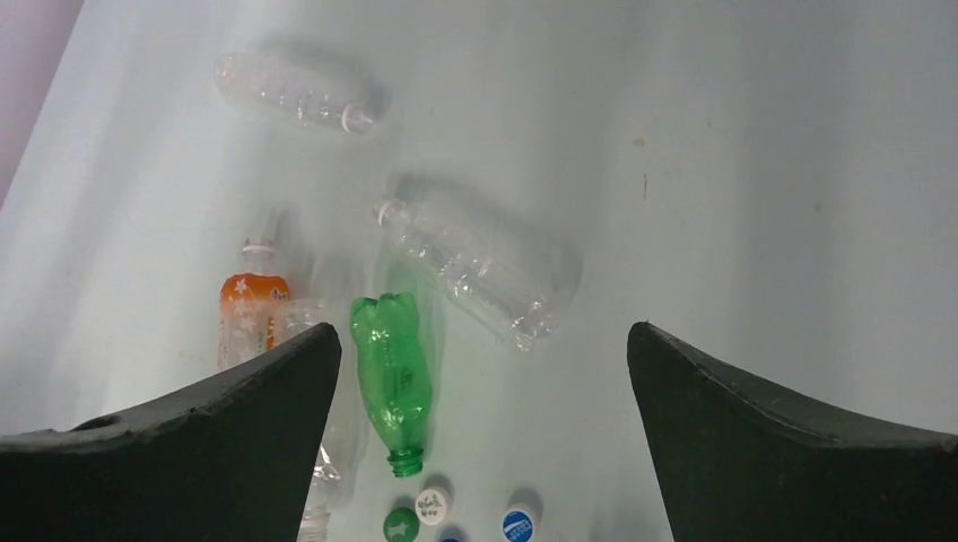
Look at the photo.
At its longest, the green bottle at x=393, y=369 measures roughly 15.5 cm.
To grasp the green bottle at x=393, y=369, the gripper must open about 6.0 cm.
